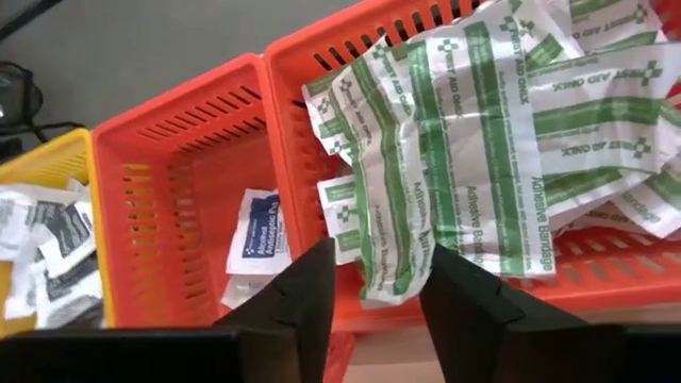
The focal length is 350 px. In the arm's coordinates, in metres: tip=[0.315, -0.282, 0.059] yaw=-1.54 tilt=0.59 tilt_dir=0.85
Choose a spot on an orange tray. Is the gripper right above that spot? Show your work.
Orange tray: at (618, 266)
Where the gripper would land: (392, 245)
Offset right in the image ≈ 0.069 m
Offset up in the image ≈ -0.004 m
Image right, in the arm's axes = (cos(yaw), sin(yaw)) = (cos(-1.54), sin(-1.54)) = (0.031, -1.000)
Image up, in the arm's axes = (-sin(yaw), cos(yaw)) = (1.000, 0.031)
Move = offset right × image right + offset up × image up = 0.069 × (0.031, -1.000) + (-0.004) × (1.000, 0.031) = (-0.002, -0.069) m
New position = tip + move = (0.315, -0.282) + (-0.002, -0.069) = (0.313, -0.351) m
Distance to move = √((-0.002)² + (-0.069)²) = 0.069 m
Lined up (within 0.02 m)? 0.069 ≥ 0.02, so no
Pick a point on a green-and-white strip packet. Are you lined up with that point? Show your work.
Green-and-white strip packet: at (479, 144)
Where the gripper would land: (392, 245)
Offset right in the image ≈ 0.029 m
Offset up in the image ≈ 0.034 m
Image right, in the arm's axes = (cos(yaw), sin(yaw)) = (cos(-1.54), sin(-1.54)) = (0.031, -1.000)
Image up, in the arm's axes = (-sin(yaw), cos(yaw)) = (1.000, 0.031)
Move = offset right × image right + offset up × image up = 0.029 × (0.031, -1.000) + 0.034 × (1.000, 0.031) = (0.035, -0.028) m
New position = tip + move = (0.315, -0.282) + (0.035, -0.028) = (0.350, -0.310) m
Distance to move = √(0.035² + (-0.028)²) = 0.045 m
Lined up (within 0.02 m)? 0.045 ≥ 0.02, so no
